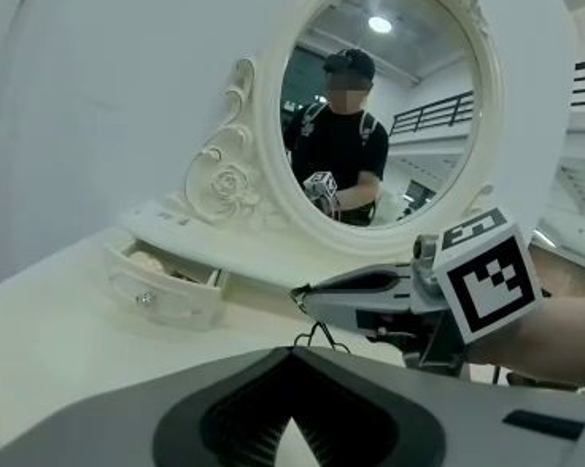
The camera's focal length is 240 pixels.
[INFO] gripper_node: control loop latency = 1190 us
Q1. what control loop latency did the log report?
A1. 1190 us

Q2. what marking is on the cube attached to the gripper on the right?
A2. black and white fiducial marker

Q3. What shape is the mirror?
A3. The mirror is oval.

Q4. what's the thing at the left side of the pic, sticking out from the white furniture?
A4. a small open drawer

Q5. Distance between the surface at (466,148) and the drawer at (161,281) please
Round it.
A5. approx 68 cm

